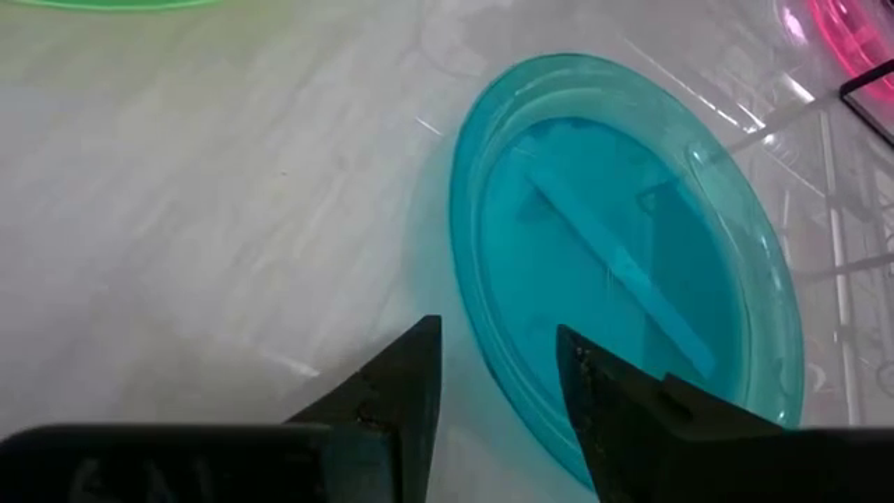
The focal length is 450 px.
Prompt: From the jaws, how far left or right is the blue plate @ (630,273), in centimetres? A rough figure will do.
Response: 5cm to the right.

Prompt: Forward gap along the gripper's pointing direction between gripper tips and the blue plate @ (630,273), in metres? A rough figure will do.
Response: 0.05m.

